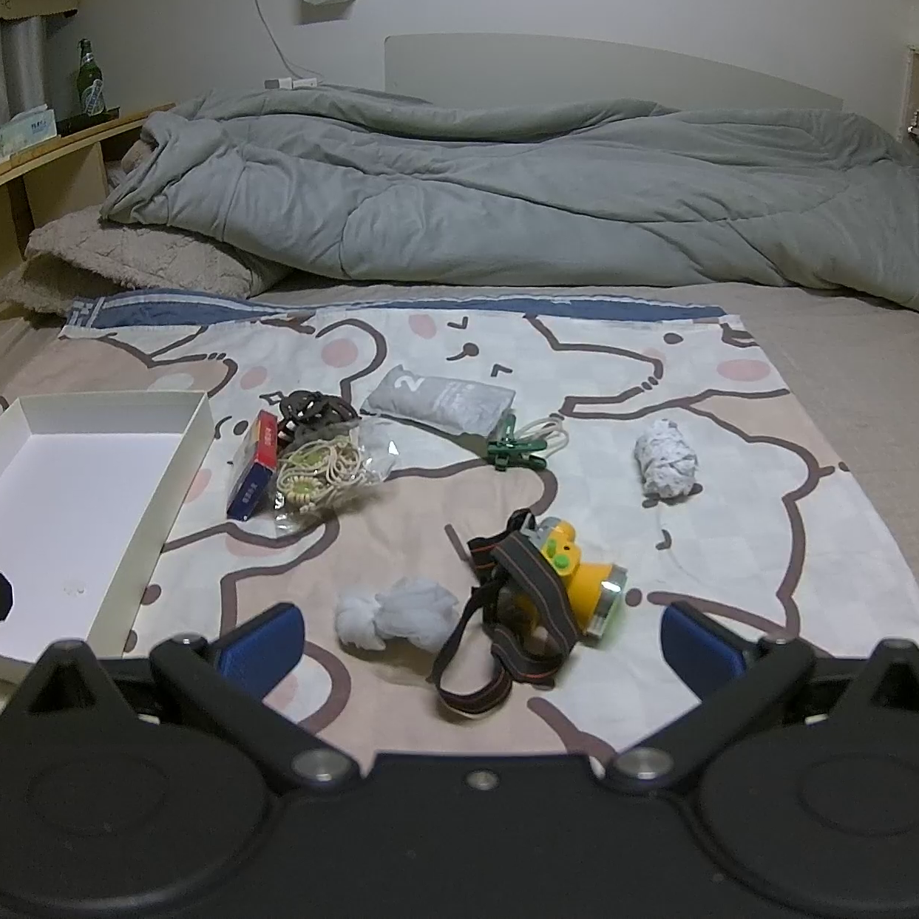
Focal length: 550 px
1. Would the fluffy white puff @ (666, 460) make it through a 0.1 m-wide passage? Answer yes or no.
yes
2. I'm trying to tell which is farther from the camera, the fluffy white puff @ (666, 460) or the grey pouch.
grey pouch
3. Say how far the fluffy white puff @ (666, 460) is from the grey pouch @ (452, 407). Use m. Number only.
0.196
